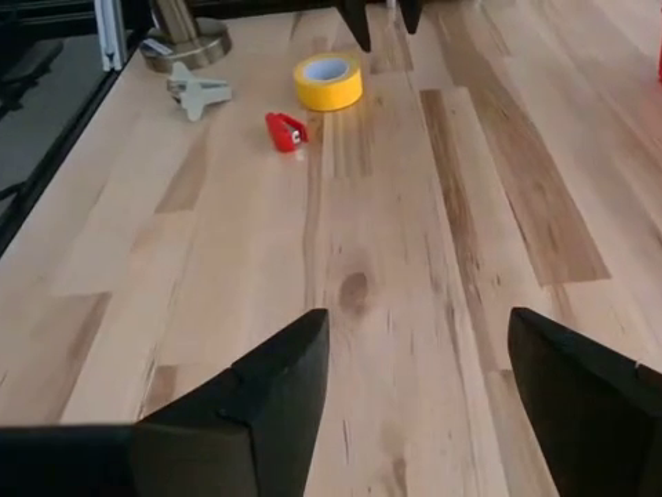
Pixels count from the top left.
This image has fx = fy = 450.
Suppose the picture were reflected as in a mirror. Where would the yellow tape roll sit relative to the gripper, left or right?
Right.
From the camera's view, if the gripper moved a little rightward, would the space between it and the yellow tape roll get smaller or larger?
Larger.
